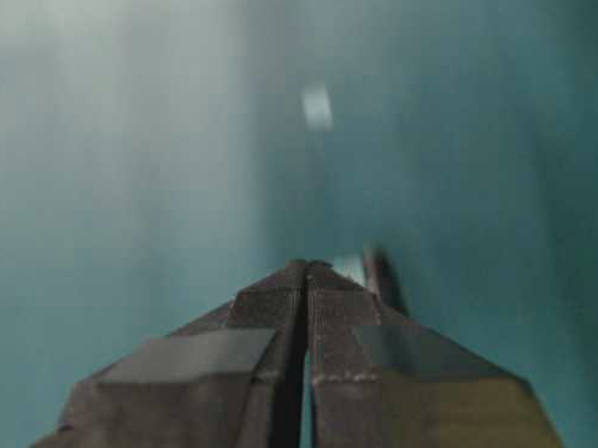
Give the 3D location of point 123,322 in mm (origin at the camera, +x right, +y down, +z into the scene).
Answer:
(-72, 41, 324)

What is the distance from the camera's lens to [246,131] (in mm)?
344

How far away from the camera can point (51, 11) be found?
1.218ft

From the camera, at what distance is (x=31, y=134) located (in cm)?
35.7

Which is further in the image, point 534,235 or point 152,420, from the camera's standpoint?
point 534,235

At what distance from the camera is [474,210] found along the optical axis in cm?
32.1

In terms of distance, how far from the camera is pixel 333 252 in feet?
1.06

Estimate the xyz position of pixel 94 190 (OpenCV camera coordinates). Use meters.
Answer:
(-0.089, -0.014, 0.344)

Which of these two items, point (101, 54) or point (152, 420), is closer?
point (152, 420)

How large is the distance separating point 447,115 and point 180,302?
13.8 cm

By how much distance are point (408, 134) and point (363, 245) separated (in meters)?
0.05

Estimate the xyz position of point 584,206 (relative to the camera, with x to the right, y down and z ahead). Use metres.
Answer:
(0.116, -0.007, 0.316)

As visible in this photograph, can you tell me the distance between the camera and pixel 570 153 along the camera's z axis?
1.062ft

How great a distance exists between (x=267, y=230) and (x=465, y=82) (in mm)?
106

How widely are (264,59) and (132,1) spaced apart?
0.227 feet

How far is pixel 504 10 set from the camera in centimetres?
34.2

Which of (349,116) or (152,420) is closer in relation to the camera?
(152,420)

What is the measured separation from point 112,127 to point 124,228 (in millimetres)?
48

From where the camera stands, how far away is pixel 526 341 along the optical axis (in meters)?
0.30

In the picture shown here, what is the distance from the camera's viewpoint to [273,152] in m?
0.34

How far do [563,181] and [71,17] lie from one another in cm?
23.2
